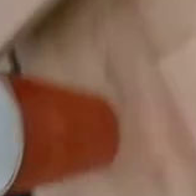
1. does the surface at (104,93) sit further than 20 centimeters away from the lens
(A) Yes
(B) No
(A)
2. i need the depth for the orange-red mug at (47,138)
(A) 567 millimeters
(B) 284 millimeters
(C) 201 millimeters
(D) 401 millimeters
(B)
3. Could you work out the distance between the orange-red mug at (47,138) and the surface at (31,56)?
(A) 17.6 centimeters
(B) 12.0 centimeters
(A)
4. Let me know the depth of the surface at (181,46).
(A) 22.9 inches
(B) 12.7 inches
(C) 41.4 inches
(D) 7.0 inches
(B)
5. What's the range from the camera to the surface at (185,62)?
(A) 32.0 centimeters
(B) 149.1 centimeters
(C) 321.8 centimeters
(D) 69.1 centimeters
(A)
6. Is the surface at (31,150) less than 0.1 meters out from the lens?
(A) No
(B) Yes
(A)
